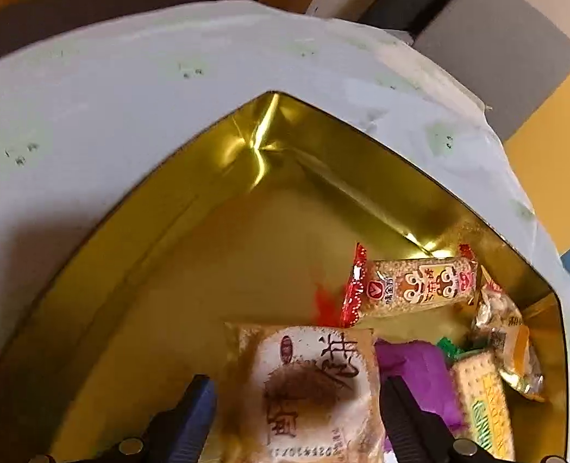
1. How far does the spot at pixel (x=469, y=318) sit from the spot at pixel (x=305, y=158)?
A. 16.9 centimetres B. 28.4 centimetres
A. 16.9 centimetres
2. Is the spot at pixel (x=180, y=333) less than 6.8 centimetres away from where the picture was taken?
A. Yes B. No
B. No
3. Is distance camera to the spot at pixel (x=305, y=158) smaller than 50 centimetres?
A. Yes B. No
A. Yes
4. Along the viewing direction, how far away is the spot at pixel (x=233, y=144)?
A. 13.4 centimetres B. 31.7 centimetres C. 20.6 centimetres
C. 20.6 centimetres
